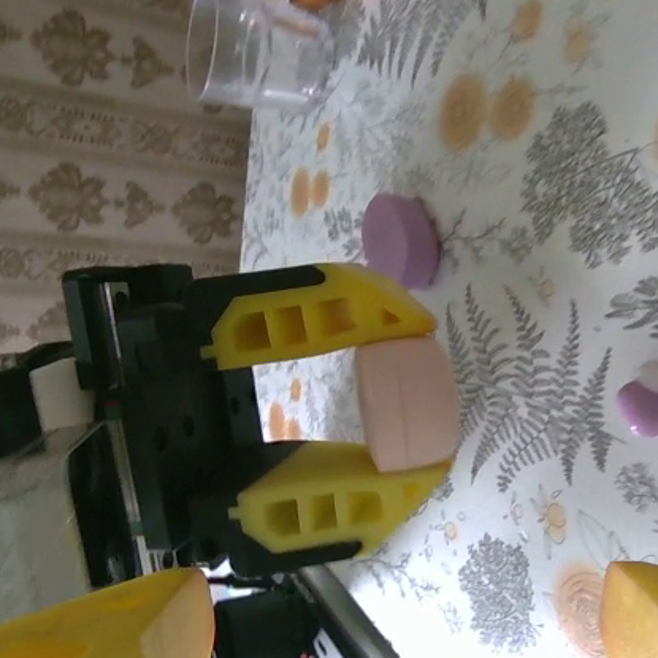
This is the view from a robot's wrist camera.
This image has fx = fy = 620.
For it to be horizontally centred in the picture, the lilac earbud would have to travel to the left.
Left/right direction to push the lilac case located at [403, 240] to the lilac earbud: right.
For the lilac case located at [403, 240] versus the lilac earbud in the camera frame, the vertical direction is up.
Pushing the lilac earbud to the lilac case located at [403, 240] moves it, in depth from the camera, farther
